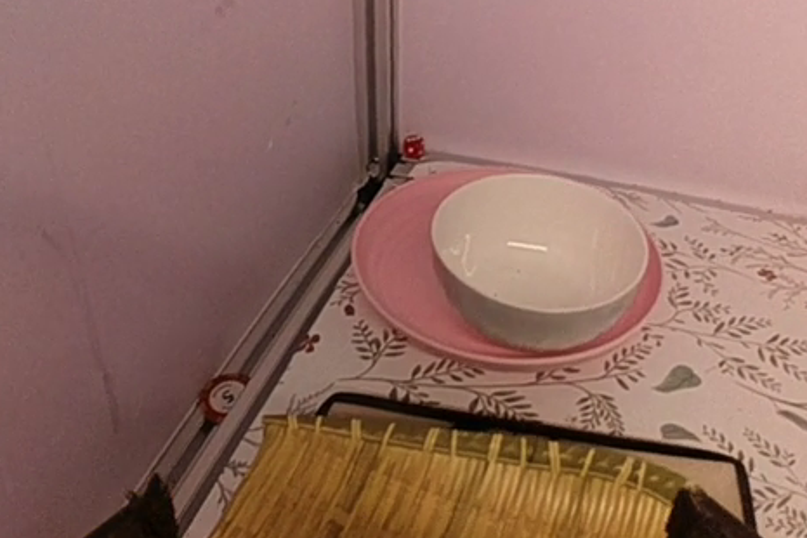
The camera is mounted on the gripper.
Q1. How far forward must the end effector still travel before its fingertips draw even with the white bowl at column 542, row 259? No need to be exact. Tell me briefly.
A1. 0.24 metres from the fingertips.

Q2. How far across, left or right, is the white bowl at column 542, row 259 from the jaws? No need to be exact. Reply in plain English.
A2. Roughly 0.07 metres to the right for the white bowl at column 542, row 259.

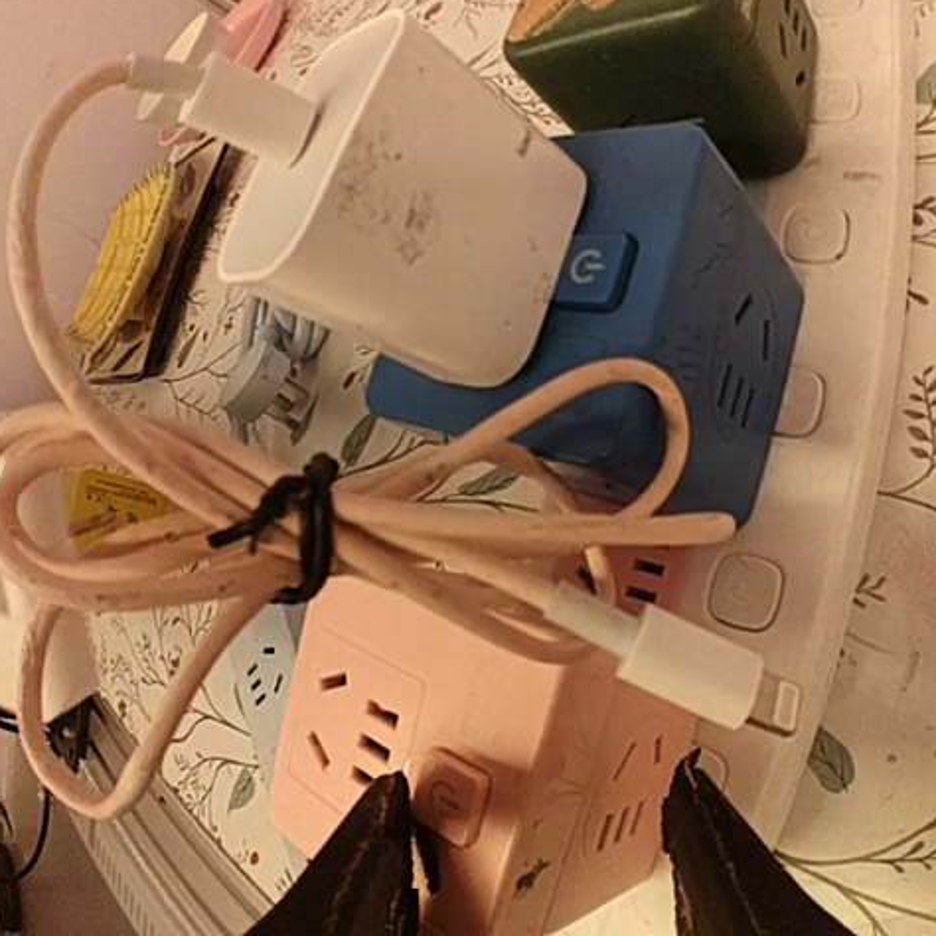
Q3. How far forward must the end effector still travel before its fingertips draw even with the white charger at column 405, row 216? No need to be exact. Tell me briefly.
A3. 0.02 metres from the fingertips.

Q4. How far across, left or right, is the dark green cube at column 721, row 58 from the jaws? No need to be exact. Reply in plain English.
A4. Roughly 0.04 metres to the right for the dark green cube at column 721, row 58.

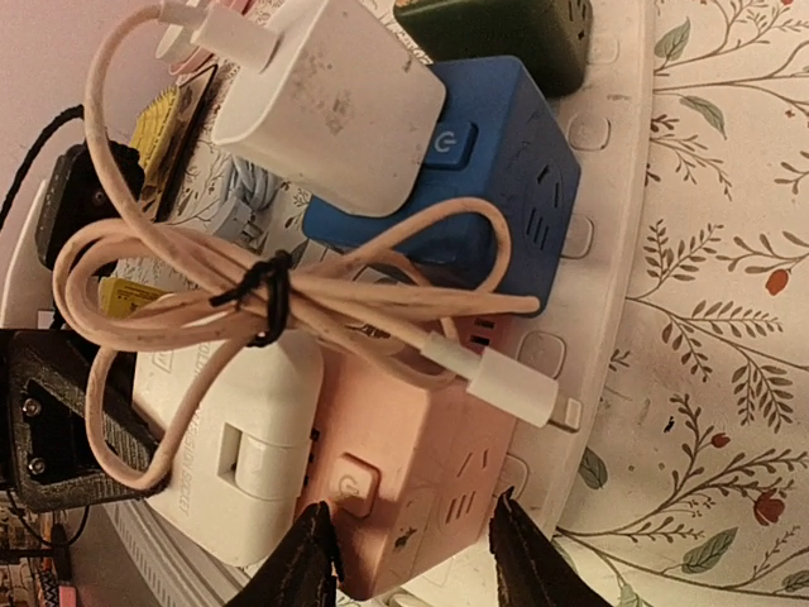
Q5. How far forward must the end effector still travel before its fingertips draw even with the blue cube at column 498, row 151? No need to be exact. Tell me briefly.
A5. 0.04 metres from the fingertips.

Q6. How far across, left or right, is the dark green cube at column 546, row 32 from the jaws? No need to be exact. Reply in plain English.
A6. Roughly 0.04 metres to the right for the dark green cube at column 546, row 32.

